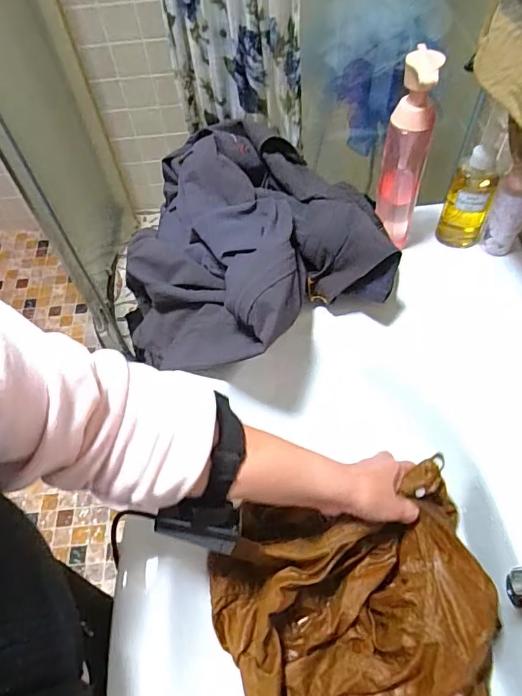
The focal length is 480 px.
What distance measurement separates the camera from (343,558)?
1.552ft

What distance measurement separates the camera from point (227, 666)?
46.9 cm

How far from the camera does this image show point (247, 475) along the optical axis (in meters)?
0.382

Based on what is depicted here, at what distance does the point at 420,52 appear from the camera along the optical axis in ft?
1.644

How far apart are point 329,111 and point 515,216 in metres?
0.332

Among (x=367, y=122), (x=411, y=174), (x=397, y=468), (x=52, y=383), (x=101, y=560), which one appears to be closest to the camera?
(x=52, y=383)

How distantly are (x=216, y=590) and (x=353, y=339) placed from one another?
1.094ft

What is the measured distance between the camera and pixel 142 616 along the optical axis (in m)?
0.441

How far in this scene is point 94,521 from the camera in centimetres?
138.1

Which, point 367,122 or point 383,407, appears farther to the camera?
point 367,122

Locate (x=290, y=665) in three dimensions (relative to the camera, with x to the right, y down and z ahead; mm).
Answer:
(29, 307, 464)

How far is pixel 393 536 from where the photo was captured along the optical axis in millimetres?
497

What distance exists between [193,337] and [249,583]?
28.6cm

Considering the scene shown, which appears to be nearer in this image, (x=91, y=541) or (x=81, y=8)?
(x=91, y=541)

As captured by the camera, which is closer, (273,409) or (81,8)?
(273,409)

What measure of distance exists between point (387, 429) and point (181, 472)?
0.343 metres

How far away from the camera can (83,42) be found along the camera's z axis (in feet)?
5.261

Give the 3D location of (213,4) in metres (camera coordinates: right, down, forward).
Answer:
(-0.054, -0.392, 0.546)

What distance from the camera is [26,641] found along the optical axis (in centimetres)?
26.2

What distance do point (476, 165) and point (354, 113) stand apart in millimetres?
258

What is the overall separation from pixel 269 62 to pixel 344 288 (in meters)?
0.299

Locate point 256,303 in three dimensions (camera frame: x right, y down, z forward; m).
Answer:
(-0.005, -0.047, 0.501)

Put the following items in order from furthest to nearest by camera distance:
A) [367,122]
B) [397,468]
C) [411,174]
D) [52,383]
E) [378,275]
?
[367,122], [411,174], [378,275], [397,468], [52,383]
